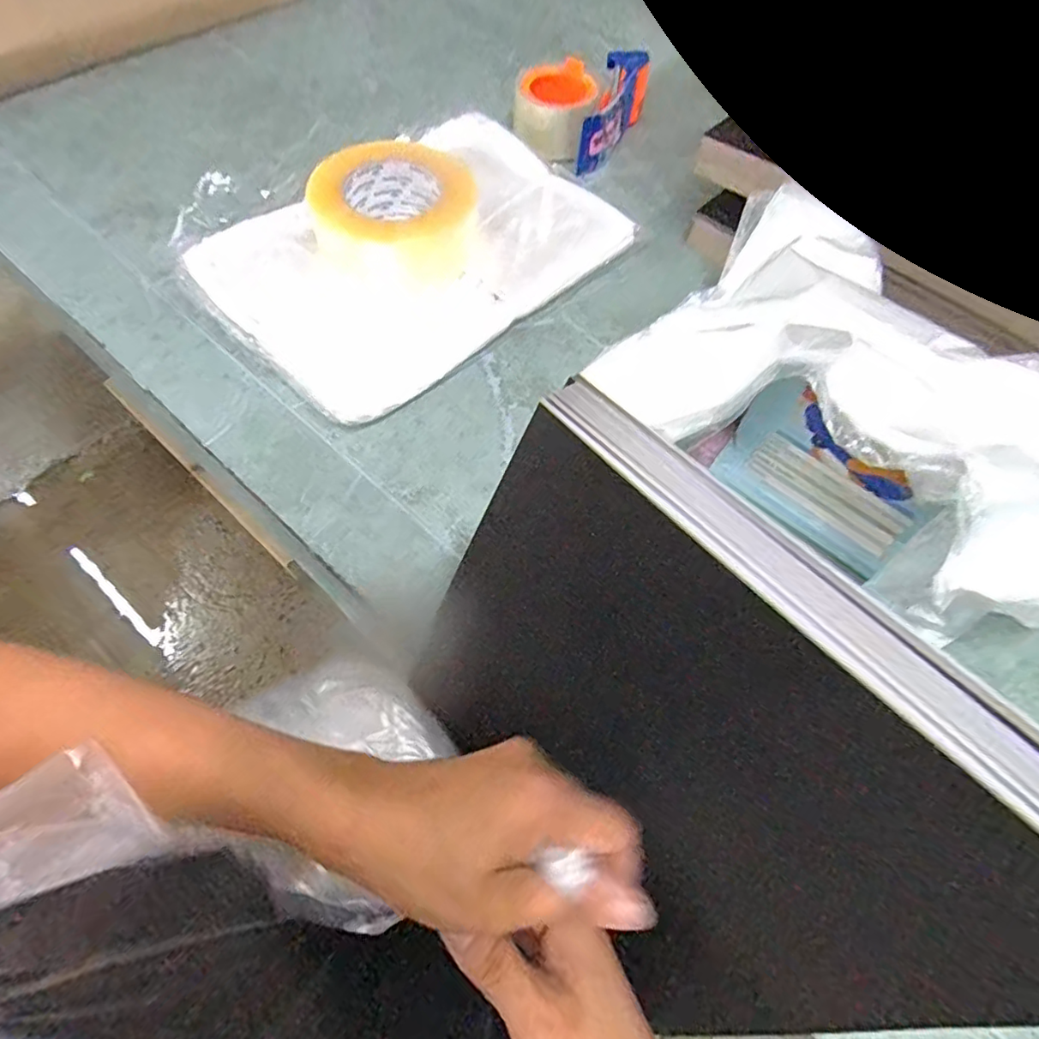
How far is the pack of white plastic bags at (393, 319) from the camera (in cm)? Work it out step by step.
Endpoints: (260, 353), (537, 156)
Real size ~ 29.8 cm
Size in the image = sqrt((537 - 260)**2 + (353 - 156)**2) = 340 px
Focal length ~ 570 px
Depth = focal length * real size / size in the image = 570 * 29.8 / 340 = 50.0 cm
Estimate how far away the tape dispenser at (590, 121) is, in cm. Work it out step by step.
Endpoints: (512, 106), (643, 106)
Real size ~ 14.2 cm
Size in the image = 643 - 512 = 131 px
Depth = focal length * real size / size in the image = 570 * 14.2 / 131 = 61.8 cm
